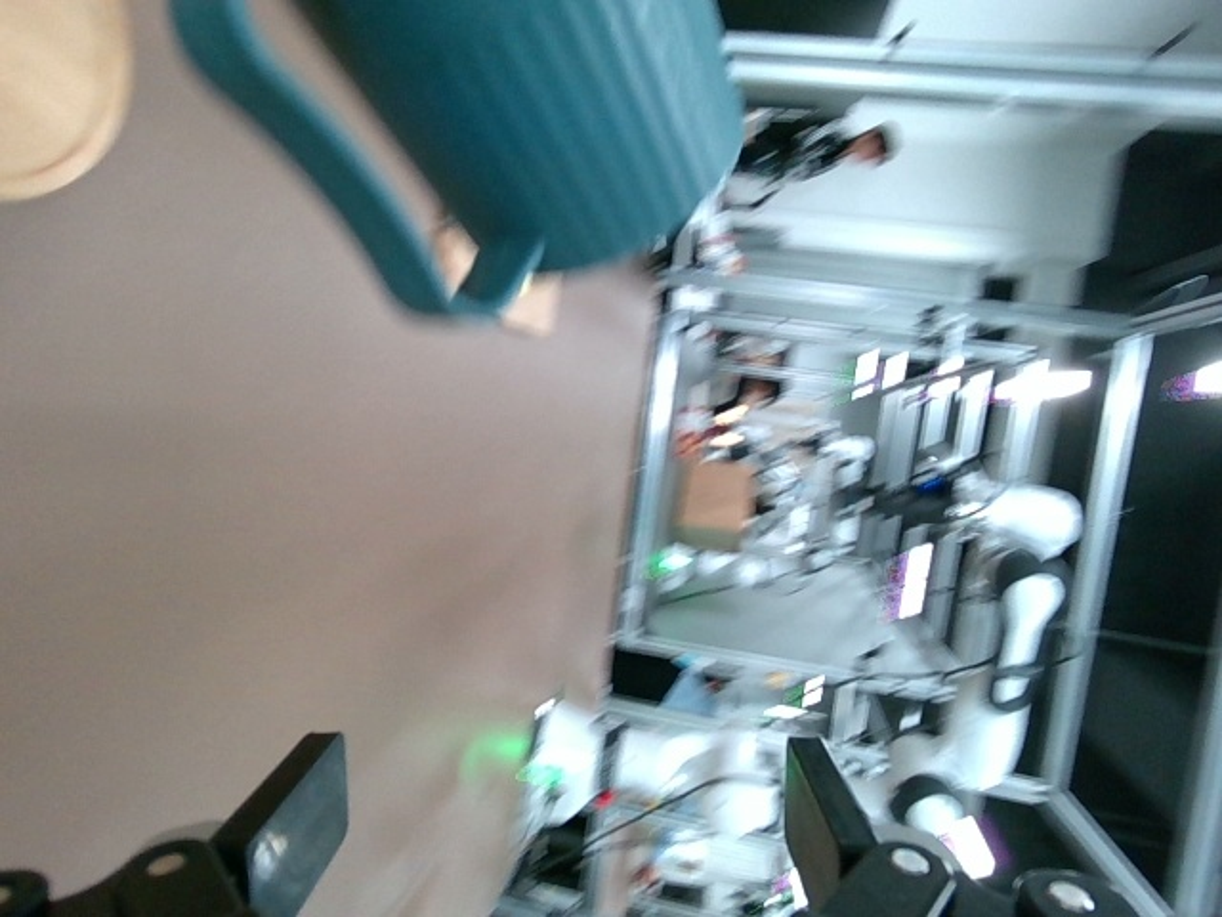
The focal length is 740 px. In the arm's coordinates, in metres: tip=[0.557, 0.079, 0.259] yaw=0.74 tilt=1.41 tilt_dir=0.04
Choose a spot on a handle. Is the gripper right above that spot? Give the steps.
Handle: at (218, 37)
Where the gripper would land: left of the picture
Gap right in the picture ≈ 0.052 m
Gap up in the picture ≈ 0.126 m
Picture right, in the arm's axes = (cos(yaw), sin(yaw)) = (cos(0.74), sin(0.74)) = (0.738, 0.674)
Picture up, in the arm's axes = (-sin(yaw), cos(yaw)) = (-0.674, 0.738)
Move = gap right * picture right + gap up * picture up = 0.052 * (0.738, 0.674) + 0.126 * (-0.674, 0.738) = (-0.047, 0.128) m
Target = tip + move = (0.557, 0.079) + (-0.047, 0.128) = (0.510, 0.207) m
Length of the move = sqrt((-0.047)^2 + 0.128^2) = 0.136 m
Lined up (within 0.02 m)? 0.136 >= 0.02, so no
